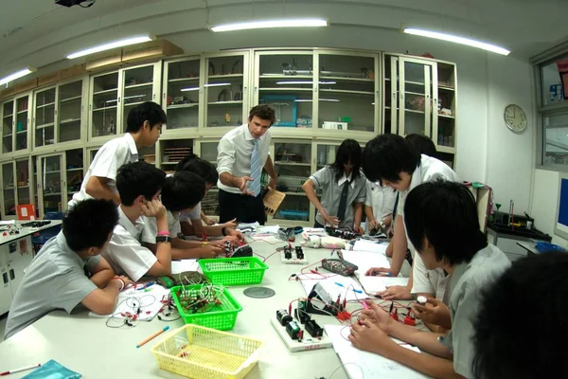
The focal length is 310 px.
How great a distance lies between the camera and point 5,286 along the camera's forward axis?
2.65 meters

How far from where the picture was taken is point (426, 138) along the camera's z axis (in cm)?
226

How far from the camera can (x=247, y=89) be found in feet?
12.9

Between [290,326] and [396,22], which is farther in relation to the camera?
[396,22]

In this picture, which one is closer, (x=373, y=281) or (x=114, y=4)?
(x=373, y=281)

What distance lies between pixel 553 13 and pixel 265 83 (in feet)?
11.8

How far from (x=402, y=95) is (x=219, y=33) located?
266 cm

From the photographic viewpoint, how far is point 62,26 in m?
5.19

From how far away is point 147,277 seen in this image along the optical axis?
4.87ft

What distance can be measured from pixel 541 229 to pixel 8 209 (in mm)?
8678

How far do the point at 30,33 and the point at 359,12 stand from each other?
5470 mm

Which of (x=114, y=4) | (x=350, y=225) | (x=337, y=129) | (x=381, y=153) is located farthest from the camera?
(x=114, y=4)

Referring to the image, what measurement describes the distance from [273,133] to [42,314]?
3.09 meters

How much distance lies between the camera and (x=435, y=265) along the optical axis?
989 millimetres

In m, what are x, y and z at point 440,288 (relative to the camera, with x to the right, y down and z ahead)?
(0.62, 0.39, 1.24)

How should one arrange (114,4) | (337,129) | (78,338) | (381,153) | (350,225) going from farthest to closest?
(114,4), (337,129), (350,225), (381,153), (78,338)

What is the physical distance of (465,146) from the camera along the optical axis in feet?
13.6

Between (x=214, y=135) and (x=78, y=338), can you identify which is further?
(x=214, y=135)

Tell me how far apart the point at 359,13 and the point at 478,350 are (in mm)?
4423

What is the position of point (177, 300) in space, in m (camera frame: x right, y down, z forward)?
(-0.38, 0.40, 1.14)

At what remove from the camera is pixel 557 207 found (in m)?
3.36

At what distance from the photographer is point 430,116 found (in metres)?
3.80

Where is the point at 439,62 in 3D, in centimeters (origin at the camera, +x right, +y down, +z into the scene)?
(190, -155, 383)
